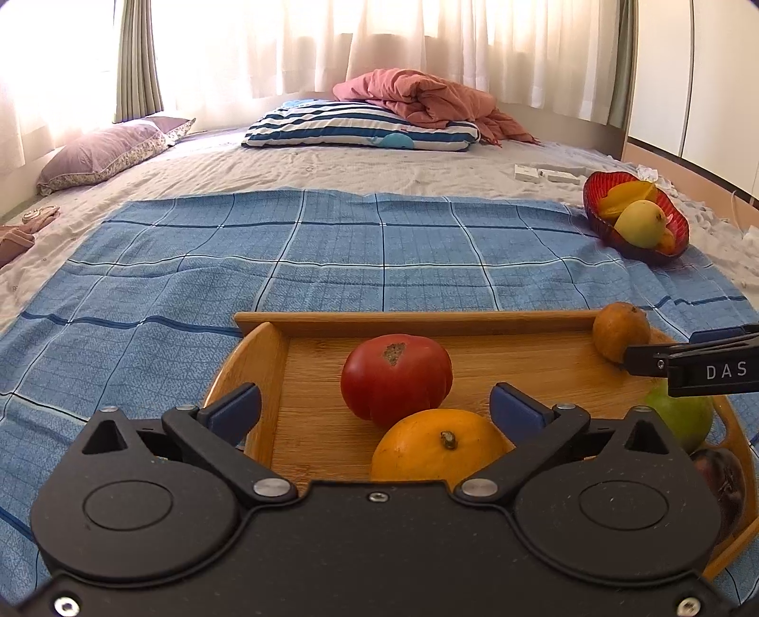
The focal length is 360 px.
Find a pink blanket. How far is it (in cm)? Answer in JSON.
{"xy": [428, 101], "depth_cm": 89.5}
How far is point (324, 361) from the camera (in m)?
0.241
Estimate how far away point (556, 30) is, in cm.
111.2
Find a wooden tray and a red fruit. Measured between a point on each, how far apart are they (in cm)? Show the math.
Wooden tray: pixel (307, 435), depth ≈ 19.2 cm
Red fruit: pixel (393, 376), depth ≈ 17.8 cm
Difference in the image plane ≈ 6.3 cm
Depth difference = 19.2 − 17.8 = 1.4 cm
Straight-line distance = √(difference in the image plane² + depth difference²) = √(6.3² + 1.4²) = 6.5 cm
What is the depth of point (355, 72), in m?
1.232
